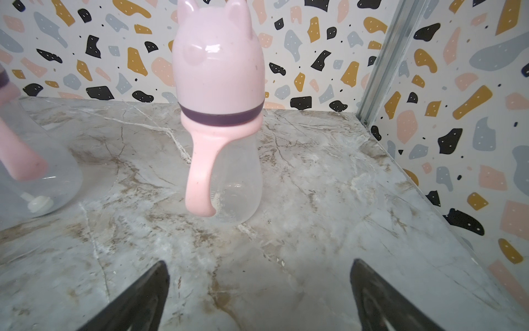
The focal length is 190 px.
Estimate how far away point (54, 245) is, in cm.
18.6
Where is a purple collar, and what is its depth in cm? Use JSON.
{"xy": [215, 120], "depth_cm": 12.8}
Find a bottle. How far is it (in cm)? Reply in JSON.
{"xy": [217, 52], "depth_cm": 11.0}
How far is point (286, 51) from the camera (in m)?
0.413
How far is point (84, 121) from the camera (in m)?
0.359
